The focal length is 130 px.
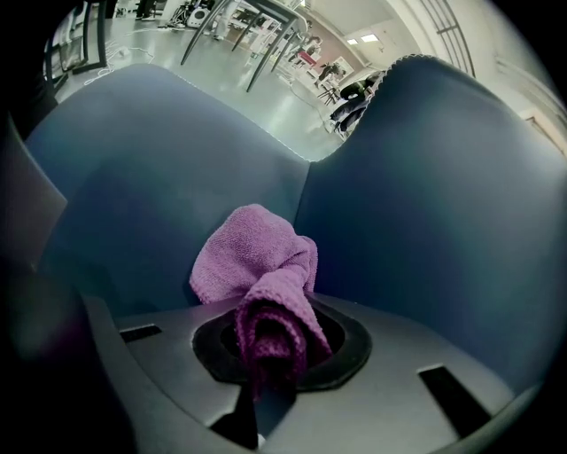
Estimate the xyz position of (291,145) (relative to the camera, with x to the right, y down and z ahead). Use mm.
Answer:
(46, -625, 977)

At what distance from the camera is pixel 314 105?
171.7 cm

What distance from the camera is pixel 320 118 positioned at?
1682 mm

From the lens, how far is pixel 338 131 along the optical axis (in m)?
1.950

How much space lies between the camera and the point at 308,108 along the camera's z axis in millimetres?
1539

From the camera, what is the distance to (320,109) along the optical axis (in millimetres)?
1839

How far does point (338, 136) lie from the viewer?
1.954 meters

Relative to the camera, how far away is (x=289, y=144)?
0.970m

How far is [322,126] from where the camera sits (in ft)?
5.268

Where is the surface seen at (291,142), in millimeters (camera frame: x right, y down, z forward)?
(47, -665, 987)

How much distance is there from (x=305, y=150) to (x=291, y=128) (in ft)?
0.828
